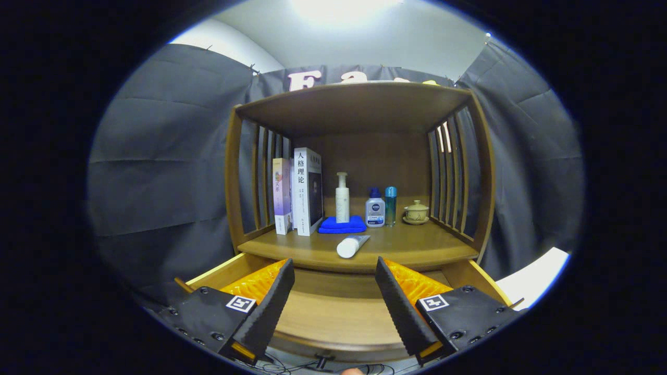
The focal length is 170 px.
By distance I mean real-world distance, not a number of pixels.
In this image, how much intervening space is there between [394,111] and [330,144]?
307 mm

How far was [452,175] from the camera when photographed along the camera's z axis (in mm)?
394

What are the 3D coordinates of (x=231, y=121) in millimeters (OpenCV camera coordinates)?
(-265, -208, 326)

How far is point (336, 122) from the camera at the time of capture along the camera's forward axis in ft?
1.621

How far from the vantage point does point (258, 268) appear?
0.369 meters

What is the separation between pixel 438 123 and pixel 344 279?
598 millimetres

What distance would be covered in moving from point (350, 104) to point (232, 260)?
1.676 ft

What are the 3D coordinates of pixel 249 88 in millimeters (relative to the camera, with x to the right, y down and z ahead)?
(-776, -1064, 1065)

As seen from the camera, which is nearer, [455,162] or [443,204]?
[455,162]

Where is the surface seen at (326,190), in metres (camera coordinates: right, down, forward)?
(-0.041, -0.016, 0.653)

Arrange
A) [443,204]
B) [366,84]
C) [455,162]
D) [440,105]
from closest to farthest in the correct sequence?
[366,84] < [440,105] < [455,162] < [443,204]

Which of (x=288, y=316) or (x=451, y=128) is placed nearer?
(x=288, y=316)

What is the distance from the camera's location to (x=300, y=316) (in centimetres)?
23.7

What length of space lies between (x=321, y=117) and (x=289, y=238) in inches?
15.83

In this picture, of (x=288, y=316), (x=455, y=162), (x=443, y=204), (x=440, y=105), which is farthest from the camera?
(x=443, y=204)

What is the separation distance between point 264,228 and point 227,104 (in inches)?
44.30

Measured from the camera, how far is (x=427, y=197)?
0.582 m

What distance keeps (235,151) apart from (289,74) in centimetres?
177.8

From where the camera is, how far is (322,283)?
0.361 meters

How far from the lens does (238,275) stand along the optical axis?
296 mm

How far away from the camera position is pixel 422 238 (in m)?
0.384

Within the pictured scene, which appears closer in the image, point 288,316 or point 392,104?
point 288,316

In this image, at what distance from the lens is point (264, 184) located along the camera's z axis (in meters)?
0.479
